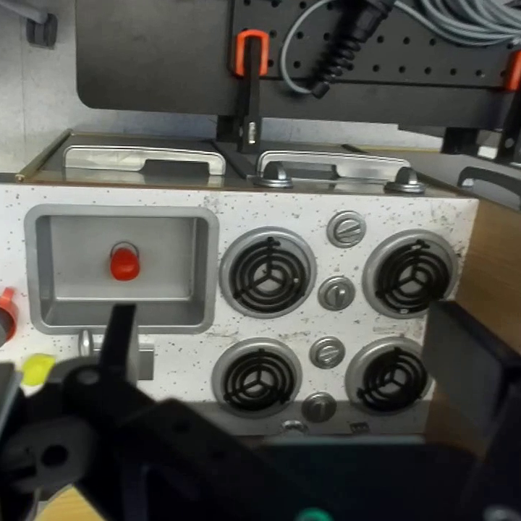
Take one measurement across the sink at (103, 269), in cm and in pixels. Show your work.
True size ≈ 25.2 cm
Opposite edges: (26, 269), (217, 269)
Size in pixels = 217 - 26 = 191 px
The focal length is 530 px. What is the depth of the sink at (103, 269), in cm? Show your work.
Depth = focal length * true size / size in pixels = 530 * 25.2 / 191 = 69.9 cm
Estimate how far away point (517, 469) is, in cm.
7.9
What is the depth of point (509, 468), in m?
0.079
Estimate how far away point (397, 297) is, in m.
0.781
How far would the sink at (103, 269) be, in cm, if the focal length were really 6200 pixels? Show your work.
Depth = focal length * true size / size in pixels = 6200 * 25.2 / 191 = 818.0 cm
